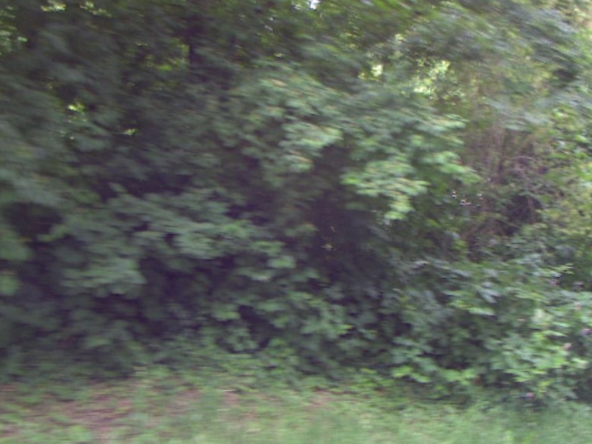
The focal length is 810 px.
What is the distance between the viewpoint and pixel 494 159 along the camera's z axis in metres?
11.0

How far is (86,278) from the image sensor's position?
6187 millimetres

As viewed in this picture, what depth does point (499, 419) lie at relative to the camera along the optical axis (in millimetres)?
8233

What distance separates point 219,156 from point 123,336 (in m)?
1.81

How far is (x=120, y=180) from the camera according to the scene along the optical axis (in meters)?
7.61

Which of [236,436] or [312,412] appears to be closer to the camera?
[236,436]

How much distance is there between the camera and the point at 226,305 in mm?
7531

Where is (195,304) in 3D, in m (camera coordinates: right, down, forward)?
(-0.96, 0.75, 7.68)

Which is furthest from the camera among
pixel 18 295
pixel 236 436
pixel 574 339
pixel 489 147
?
pixel 489 147

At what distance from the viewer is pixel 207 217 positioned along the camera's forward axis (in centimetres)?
728

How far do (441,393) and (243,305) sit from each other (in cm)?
221

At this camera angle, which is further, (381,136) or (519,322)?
(519,322)

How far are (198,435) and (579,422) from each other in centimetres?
415

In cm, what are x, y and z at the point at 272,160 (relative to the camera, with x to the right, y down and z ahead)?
(-21, -49, 708)

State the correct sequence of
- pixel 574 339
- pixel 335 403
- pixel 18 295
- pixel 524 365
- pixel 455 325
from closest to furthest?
1. pixel 18 295
2. pixel 335 403
3. pixel 524 365
4. pixel 455 325
5. pixel 574 339

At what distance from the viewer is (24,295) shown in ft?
22.2

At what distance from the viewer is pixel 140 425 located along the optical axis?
5.93 meters

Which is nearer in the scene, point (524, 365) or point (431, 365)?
point (524, 365)

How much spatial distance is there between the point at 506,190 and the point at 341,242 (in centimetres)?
360

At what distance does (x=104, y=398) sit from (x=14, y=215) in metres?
1.71

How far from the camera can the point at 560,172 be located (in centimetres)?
1132

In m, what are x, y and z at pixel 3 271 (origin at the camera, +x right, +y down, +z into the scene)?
(-2.21, 0.34, 5.96)

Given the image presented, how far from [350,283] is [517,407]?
2062 mm
